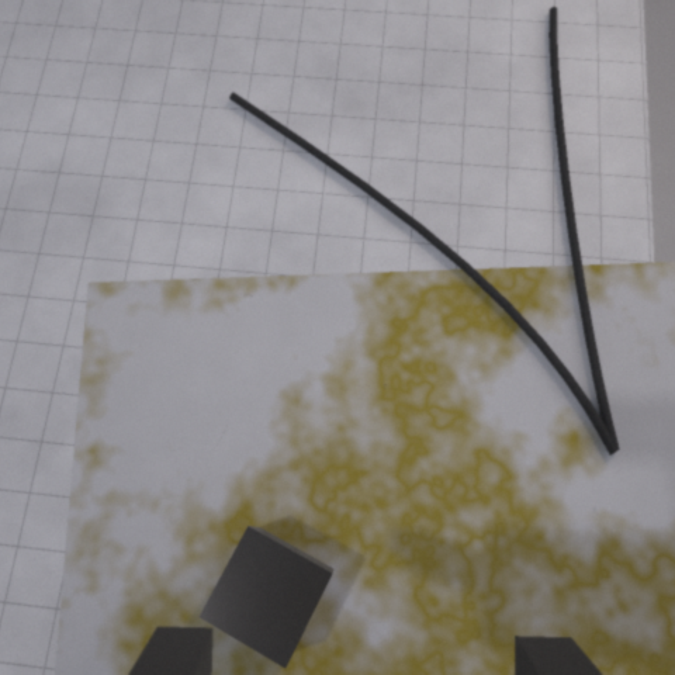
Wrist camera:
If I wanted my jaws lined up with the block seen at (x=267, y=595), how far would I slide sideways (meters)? 0.033 m left
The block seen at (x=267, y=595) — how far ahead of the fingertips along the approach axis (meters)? 0.123 m
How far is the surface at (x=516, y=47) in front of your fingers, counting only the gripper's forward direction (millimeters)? 245 mm
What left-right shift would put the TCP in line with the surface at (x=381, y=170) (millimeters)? 24 mm right
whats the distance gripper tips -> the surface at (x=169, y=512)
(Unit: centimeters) 19.4 cm
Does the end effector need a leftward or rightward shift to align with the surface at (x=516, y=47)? right
